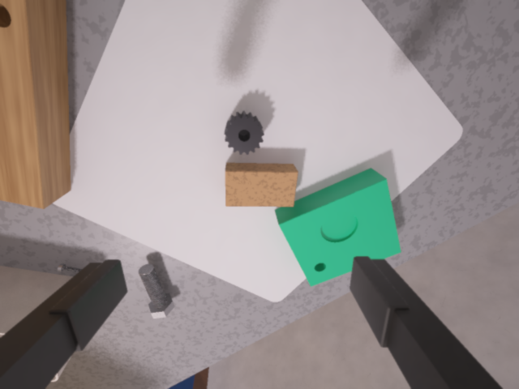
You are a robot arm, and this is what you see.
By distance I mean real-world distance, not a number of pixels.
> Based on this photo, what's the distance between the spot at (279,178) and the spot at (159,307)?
about 8.1 in
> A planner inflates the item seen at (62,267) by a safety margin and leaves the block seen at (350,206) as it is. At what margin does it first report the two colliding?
about 8.4 in
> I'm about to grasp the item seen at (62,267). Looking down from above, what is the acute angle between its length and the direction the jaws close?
about 20 degrees
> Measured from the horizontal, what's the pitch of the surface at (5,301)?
about 90 degrees
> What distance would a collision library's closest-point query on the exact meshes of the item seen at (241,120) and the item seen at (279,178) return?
about 0.6 in
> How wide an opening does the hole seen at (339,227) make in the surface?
about 1.5 in
